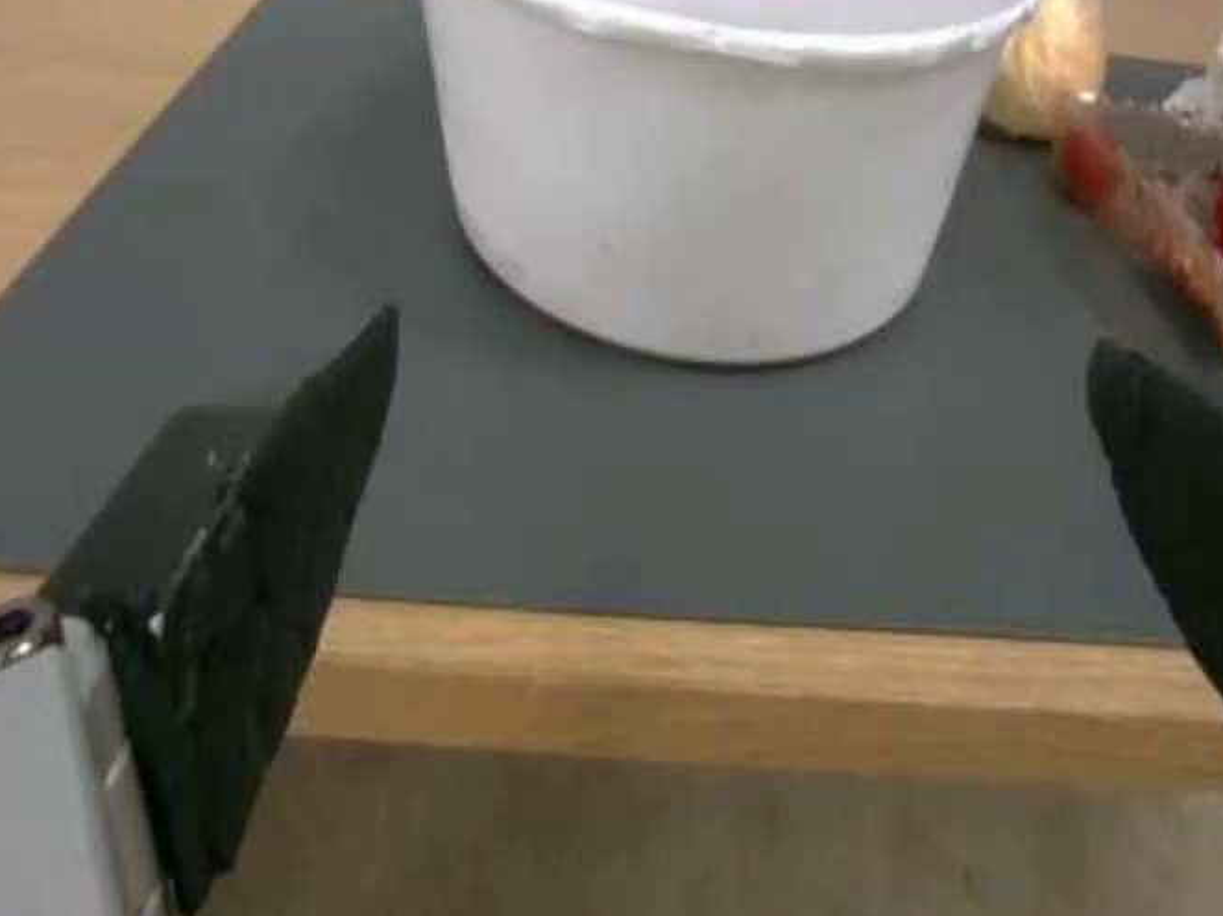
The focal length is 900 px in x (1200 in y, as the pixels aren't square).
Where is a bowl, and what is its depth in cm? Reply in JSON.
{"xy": [708, 106], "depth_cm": 25.7}
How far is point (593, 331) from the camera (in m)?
0.311
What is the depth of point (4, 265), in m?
0.312
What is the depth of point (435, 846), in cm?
104.2
